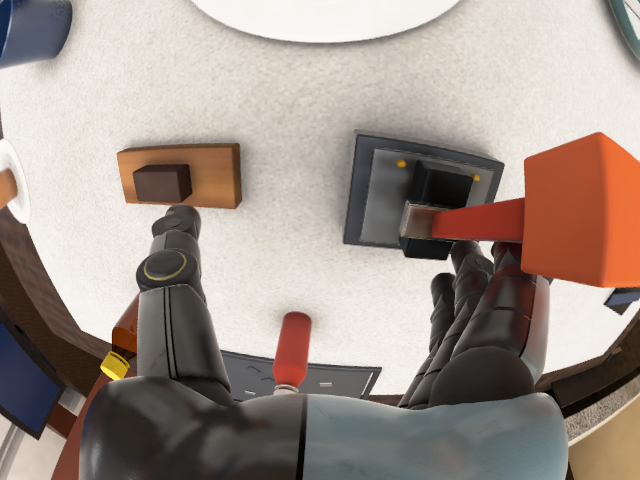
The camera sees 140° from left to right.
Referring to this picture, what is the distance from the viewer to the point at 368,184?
0.598 ft

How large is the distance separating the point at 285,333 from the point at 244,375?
20.4 centimetres

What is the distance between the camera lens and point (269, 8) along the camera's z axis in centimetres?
13.7

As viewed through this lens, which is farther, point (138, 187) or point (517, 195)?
point (517, 195)

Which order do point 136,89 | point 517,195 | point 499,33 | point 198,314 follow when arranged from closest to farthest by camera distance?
point 198,314, point 499,33, point 136,89, point 517,195

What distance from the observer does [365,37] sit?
0.479 feet

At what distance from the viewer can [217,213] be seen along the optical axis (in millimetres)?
239

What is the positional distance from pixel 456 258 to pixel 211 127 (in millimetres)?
213

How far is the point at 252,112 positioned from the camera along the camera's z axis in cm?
18.9

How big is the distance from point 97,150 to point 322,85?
0.251 m

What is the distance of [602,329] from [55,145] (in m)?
1.079

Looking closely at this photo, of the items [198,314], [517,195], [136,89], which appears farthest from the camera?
[517,195]

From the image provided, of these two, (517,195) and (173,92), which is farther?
(517,195)

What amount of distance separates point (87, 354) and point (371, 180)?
306.9 centimetres

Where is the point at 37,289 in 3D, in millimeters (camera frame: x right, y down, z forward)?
(-740, 130, 386)

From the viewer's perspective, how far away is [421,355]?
342mm

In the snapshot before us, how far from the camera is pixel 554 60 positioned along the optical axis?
0.131 m

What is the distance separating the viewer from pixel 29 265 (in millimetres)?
341

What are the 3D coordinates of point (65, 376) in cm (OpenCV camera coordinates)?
(-235.4, 126.3, 134.8)

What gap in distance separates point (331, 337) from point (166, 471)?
0.319m

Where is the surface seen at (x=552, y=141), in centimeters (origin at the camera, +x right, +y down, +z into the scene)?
(23.0, -9.7, 17.3)

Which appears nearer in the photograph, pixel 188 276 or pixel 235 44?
pixel 188 276

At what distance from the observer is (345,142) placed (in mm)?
199
